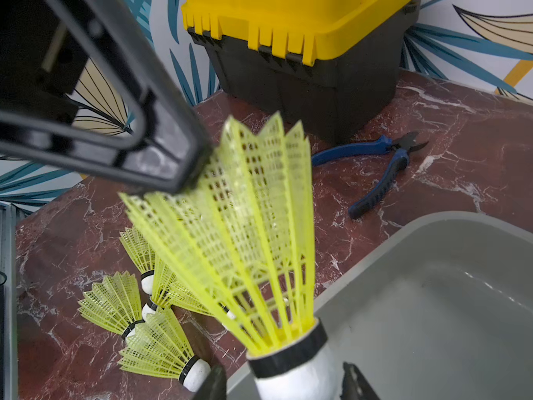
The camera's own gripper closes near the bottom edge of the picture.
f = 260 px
### Along the tool's pointing axis, how far past the tip is the toolbox at (298, 40)?
11.0 inches

### The toolbox at (298, 40) left of the gripper?
No

### Using the camera on the wrist, should the hand be nudged up or down to point right at the toolbox at (298, 40)?
Up

